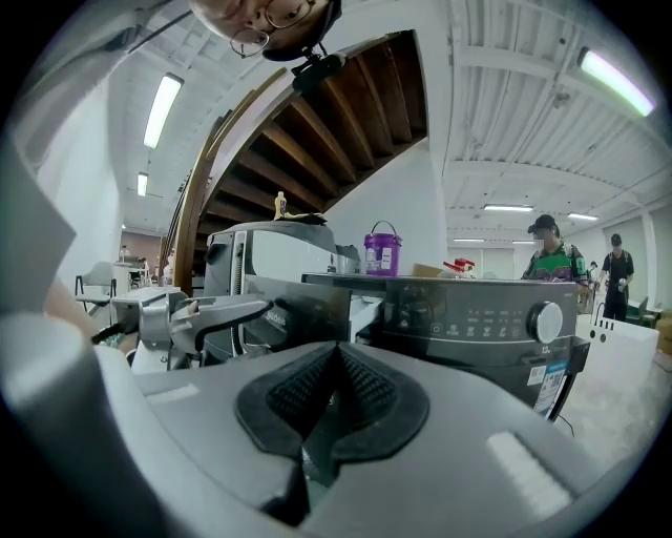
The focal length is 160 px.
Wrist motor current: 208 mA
Operator: Could you work out the distance between the surface at 381,145 and the control panel at 471,315? Measure in feet.
Robot: About 6.3 ft
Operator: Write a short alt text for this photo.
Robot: A wide-angle view past a gripper of a dark appliance with a round knob, in a white room with wooden stairs and people in the background.
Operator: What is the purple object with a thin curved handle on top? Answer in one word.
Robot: Bucket
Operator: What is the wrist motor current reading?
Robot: The wrist motor current is 208 mA.
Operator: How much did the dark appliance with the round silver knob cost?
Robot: The photo doesn't show its price, so I can't tell.
